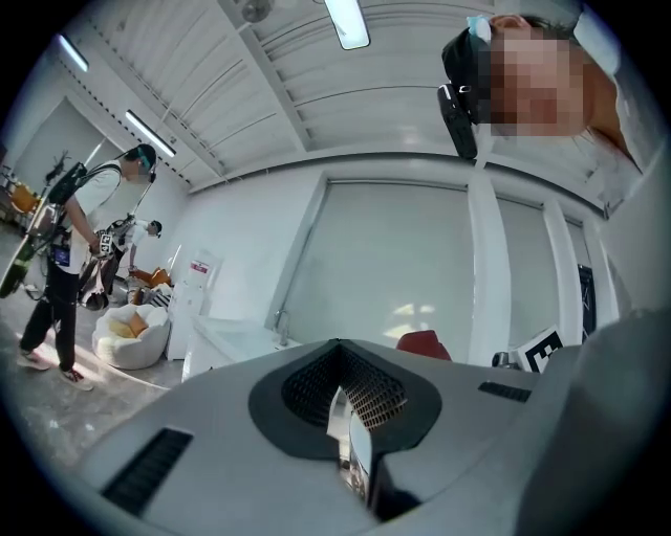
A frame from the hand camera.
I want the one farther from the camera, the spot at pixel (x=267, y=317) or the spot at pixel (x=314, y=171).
The spot at pixel (x=314, y=171).
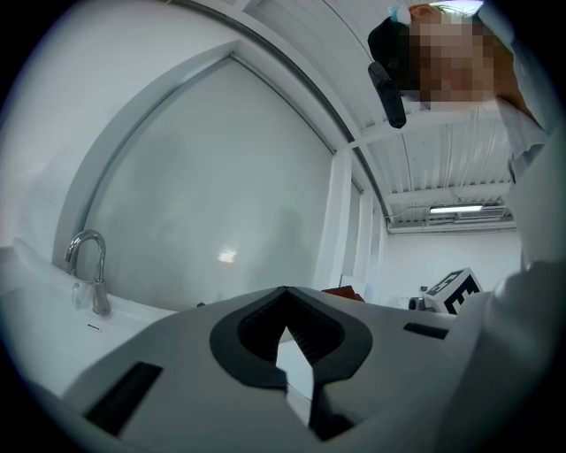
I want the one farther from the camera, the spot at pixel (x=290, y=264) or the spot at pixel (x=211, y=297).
The spot at pixel (x=290, y=264).
